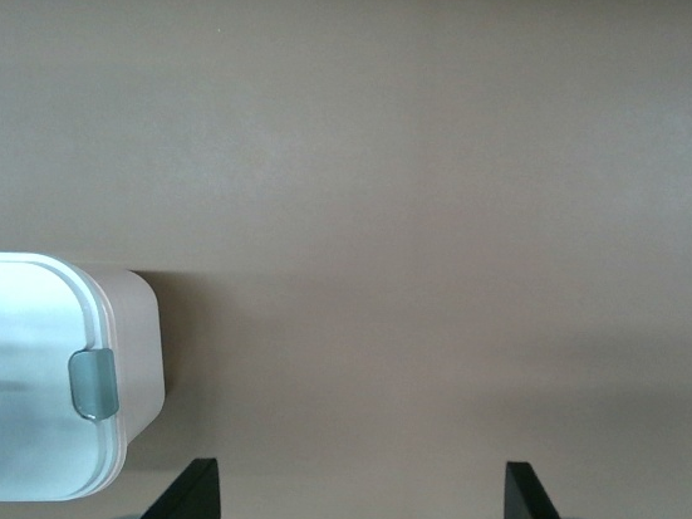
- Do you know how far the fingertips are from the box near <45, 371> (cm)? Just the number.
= 40.2
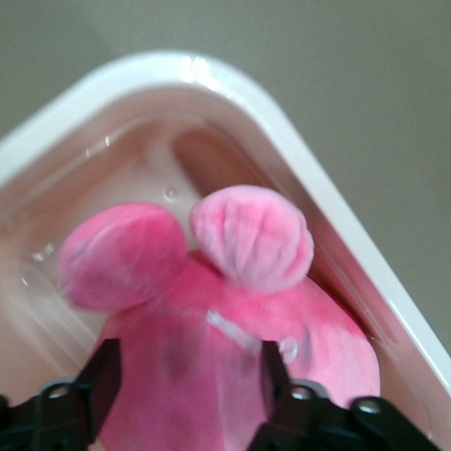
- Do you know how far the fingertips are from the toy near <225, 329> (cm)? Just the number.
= 1.9
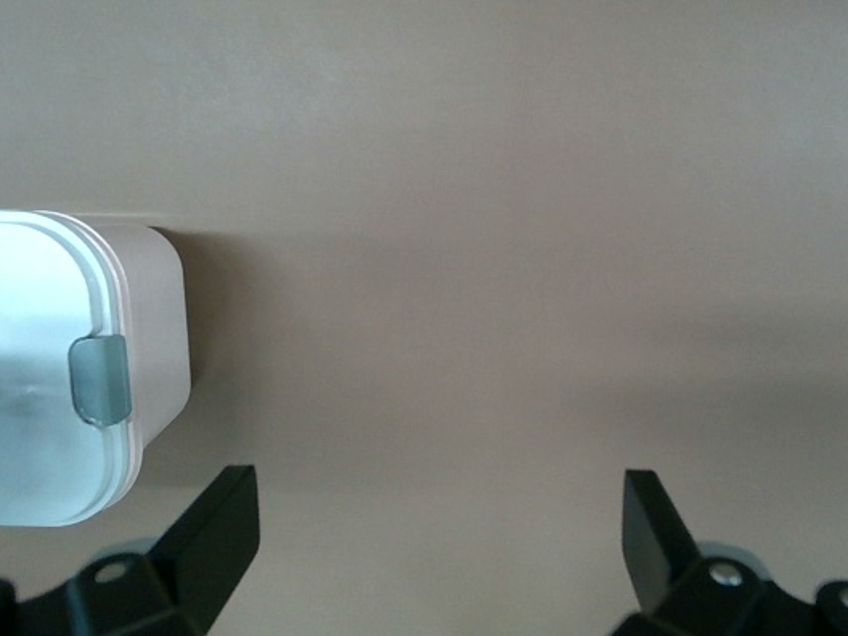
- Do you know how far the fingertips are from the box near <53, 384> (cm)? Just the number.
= 39.7
